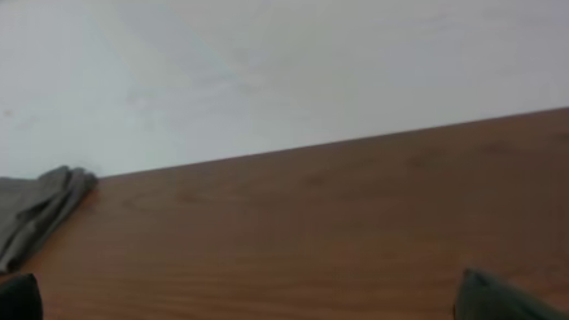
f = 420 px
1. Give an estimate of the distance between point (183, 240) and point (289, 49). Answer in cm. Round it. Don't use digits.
thirty centimetres
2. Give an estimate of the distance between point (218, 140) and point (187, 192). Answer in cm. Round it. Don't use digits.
ten centimetres
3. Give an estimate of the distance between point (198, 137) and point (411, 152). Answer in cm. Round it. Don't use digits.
thirty-three centimetres
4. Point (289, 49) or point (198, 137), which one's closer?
point (289, 49)
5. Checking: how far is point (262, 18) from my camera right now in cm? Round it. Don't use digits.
fifty-eight centimetres
